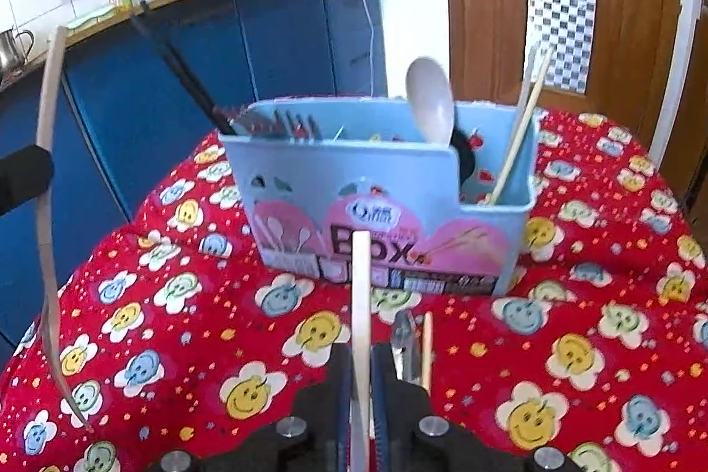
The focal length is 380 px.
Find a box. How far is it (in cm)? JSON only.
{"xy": [371, 175], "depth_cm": 19.7}
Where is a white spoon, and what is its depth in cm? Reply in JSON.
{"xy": [429, 89], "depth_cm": 20.6}
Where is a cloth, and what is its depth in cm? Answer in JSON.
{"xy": [606, 357], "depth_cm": 19.0}
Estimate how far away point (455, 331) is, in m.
0.221
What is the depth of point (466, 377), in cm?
19.8
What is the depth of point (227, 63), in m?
0.798
